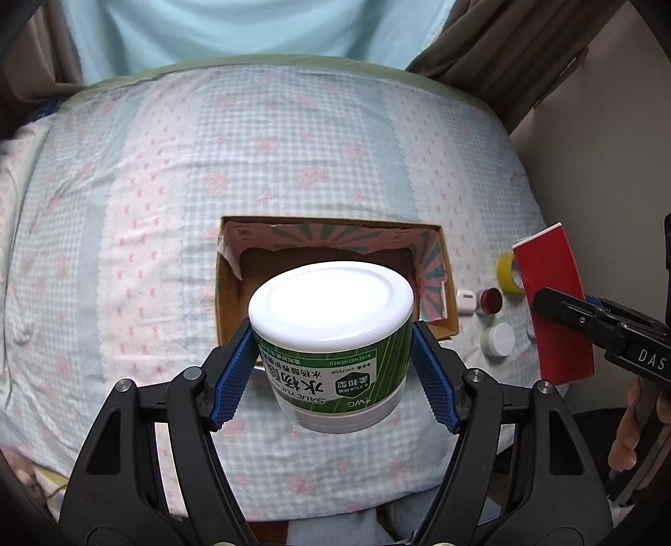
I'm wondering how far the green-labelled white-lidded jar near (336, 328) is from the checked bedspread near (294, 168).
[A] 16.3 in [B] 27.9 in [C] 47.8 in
[A]
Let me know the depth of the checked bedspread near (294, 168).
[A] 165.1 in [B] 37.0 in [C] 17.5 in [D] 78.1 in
[C]
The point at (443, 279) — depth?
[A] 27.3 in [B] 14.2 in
[B]
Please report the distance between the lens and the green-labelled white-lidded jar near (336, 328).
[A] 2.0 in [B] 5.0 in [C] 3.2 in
[C]
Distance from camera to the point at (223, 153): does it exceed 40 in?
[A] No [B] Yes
[A]
